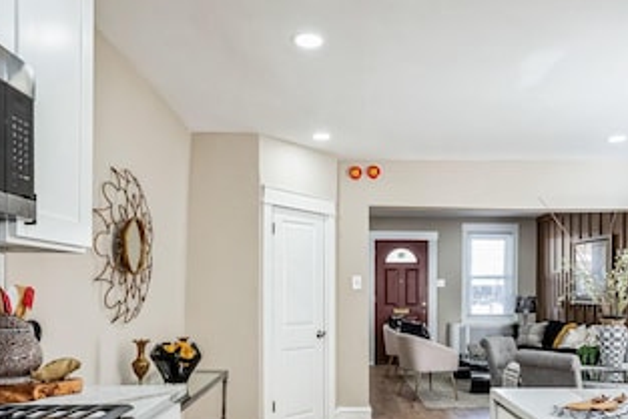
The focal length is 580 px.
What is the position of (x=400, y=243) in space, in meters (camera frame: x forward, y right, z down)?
(9.12, 1.39, 0.56)

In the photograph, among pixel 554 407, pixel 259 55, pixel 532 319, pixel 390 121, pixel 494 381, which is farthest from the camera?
pixel 532 319

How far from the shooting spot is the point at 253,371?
4583 millimetres

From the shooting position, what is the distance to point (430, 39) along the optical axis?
3055 millimetres

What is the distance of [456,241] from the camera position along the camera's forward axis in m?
8.86

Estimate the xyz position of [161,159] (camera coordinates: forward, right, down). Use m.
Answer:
(4.12, -1.01, -0.32)

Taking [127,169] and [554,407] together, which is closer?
[554,407]

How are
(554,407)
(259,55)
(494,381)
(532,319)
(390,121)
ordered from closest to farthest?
(554,407), (259,55), (390,121), (494,381), (532,319)

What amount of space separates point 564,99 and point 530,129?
715 millimetres

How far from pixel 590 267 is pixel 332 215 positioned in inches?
143

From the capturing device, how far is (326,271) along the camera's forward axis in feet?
17.3

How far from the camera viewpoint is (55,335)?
259 cm

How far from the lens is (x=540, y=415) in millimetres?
1574

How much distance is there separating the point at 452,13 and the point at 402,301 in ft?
22.2

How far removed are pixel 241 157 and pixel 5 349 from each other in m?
3.17

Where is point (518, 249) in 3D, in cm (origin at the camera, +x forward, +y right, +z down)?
(870, 316, 63)

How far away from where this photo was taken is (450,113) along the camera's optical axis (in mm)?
4239

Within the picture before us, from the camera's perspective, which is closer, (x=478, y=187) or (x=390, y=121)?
(x=390, y=121)

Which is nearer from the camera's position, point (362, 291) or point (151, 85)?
point (151, 85)

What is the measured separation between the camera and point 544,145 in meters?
5.07

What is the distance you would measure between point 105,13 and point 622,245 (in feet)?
18.8

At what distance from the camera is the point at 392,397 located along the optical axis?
6457 millimetres

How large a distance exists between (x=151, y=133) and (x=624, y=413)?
3.21m
